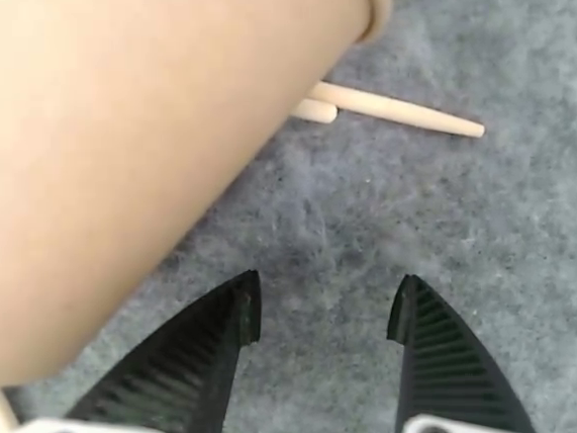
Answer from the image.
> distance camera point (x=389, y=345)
0.145 metres
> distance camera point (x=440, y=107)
0.139 metres
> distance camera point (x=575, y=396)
0.156 metres
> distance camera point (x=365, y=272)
0.142 metres
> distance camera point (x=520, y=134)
0.142 metres
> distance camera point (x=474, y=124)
0.141 metres
